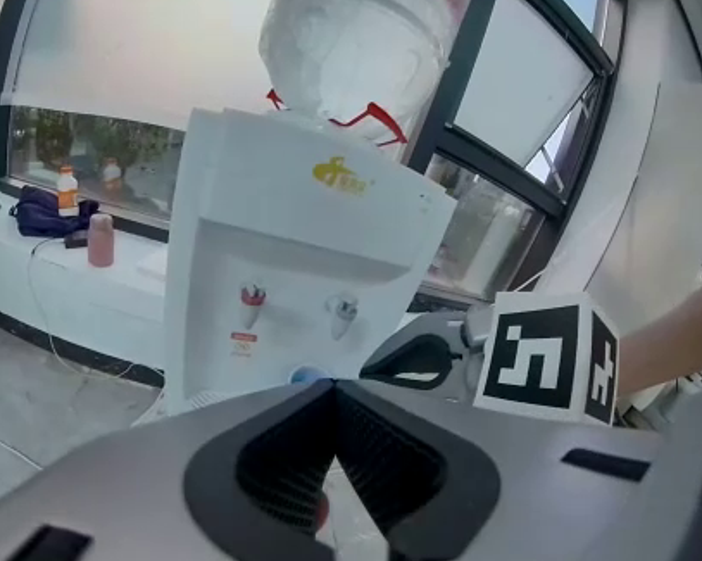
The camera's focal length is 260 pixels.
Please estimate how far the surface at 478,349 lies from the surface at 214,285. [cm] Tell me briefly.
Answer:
approx 26.8 cm
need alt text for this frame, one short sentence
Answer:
Wrist-camera view of gripper jaws in front of a white water dispenser by a window, with a marker cube to the right.
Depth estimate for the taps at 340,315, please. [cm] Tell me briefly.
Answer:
About 29.8 cm.
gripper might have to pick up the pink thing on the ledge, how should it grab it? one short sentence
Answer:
Close the jaws around its sides at mid-height, keep it upright, and stay clear of the cable and dark bag beside it.
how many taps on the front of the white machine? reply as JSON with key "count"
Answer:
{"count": 2}
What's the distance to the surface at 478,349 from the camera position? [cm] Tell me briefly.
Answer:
It's about 16.6 cm away.
